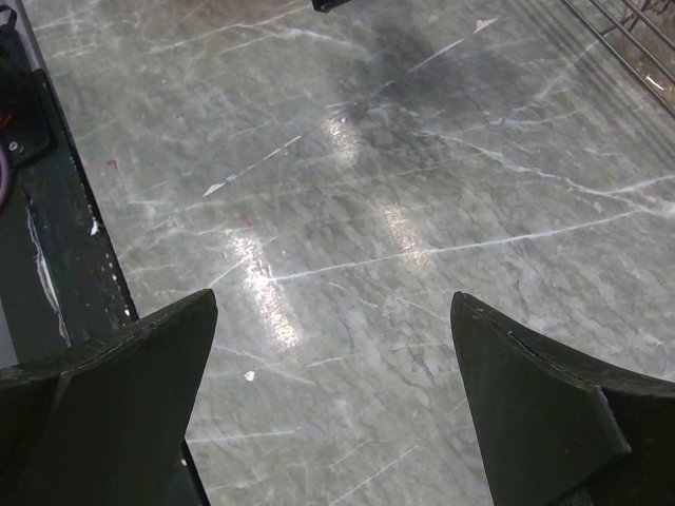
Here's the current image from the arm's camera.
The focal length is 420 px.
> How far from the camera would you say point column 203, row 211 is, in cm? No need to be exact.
roughly 39 centimeters
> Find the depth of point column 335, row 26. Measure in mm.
roughly 420 millimeters
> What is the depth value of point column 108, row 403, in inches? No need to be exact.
roughly 3 inches
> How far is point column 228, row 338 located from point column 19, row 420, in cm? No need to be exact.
roughly 30 centimeters
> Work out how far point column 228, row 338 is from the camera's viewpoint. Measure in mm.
roughly 357 millimeters
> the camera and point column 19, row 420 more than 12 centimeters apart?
no
